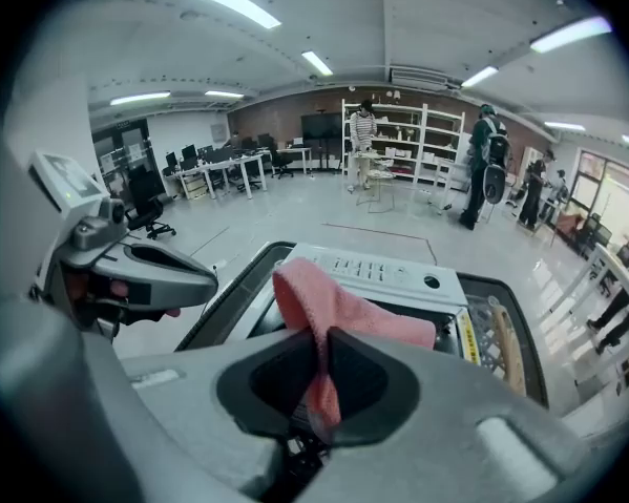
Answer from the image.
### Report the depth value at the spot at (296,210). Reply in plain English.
Its depth is about 2.26 metres.

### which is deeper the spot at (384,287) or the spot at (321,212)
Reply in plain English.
the spot at (321,212)

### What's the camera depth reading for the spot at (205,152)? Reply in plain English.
About 2.69 metres from the camera.

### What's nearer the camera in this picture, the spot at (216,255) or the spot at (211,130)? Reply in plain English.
The spot at (216,255) is nearer the lens.

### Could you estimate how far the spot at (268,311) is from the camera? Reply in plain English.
Estimated at 0.17 metres.

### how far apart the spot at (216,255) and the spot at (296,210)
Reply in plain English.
Roughly 1.23 metres in a straight line.

